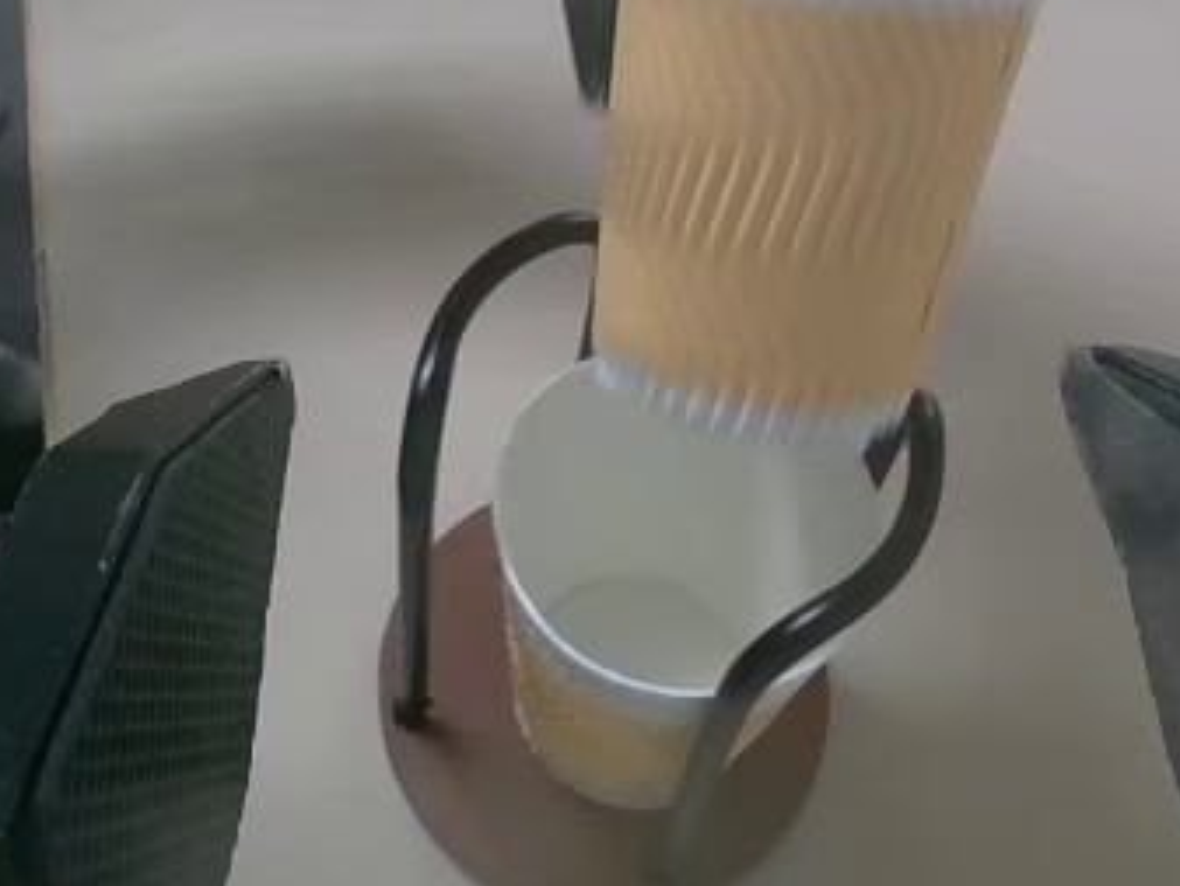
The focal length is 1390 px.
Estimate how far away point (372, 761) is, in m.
0.308
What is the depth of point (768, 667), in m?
0.214
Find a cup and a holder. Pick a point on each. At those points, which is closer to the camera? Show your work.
Cup: pixel (828, 12), depth ≈ 16.8 cm
Holder: pixel (554, 852), depth ≈ 29.8 cm
Depths: 16.8 < 29.8
Closer: cup
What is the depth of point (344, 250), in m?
0.398
